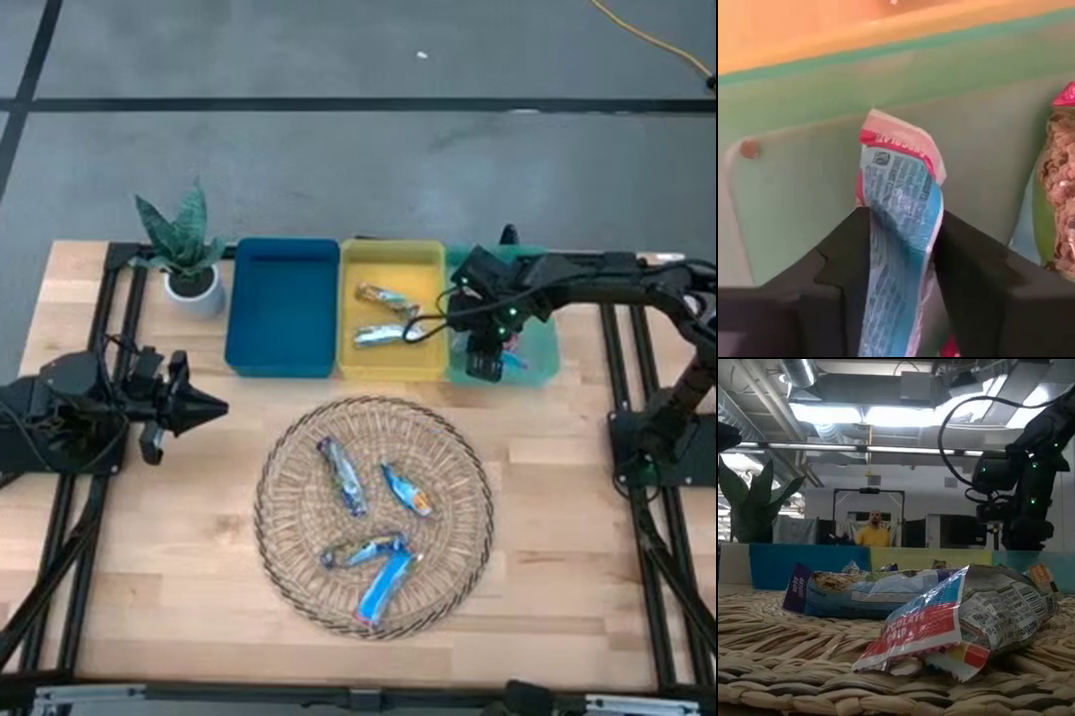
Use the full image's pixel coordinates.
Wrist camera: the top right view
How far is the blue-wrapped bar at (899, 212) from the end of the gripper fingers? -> Around 1.6 centimeters to the blue-wrapped bar at (899, 212).
